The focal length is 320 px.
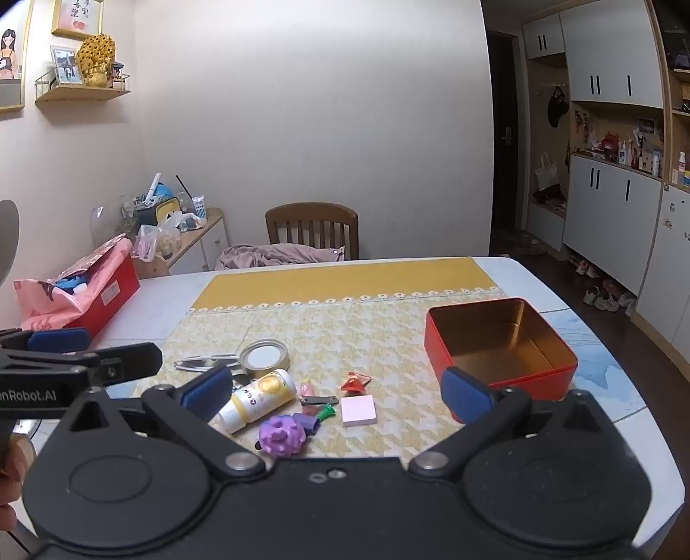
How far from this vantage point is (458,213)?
1.444 m

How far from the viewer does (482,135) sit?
49.52 inches

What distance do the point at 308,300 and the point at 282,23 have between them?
1262 millimetres

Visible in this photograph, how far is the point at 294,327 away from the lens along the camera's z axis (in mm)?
589

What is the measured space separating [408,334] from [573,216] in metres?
2.529

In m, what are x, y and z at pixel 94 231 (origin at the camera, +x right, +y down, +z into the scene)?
(-0.808, -0.209, 0.825)

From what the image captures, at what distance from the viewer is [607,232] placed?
170.5 cm

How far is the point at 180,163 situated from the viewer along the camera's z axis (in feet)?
4.232

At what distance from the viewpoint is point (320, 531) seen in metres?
0.040

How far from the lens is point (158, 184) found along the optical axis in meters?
1.256

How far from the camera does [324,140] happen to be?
1284mm

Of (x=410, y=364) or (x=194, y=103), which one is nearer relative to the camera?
(x=410, y=364)

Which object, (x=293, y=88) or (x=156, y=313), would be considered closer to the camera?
(x=156, y=313)

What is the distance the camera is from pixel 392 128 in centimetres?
126.0

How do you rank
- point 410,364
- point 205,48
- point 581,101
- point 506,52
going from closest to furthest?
point 410,364
point 205,48
point 581,101
point 506,52

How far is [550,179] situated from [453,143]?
210.6cm

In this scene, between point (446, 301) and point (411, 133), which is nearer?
point (446, 301)

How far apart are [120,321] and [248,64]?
1.167m

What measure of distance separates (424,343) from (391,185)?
105.1 cm

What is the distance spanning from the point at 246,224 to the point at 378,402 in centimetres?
124.5

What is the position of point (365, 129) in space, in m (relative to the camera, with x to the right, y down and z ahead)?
(0.121, -0.716, 1.265)

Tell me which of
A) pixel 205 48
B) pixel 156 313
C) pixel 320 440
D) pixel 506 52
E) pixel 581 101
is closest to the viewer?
pixel 320 440

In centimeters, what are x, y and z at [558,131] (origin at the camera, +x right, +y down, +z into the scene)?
(218.6, -161.8, 231.4)
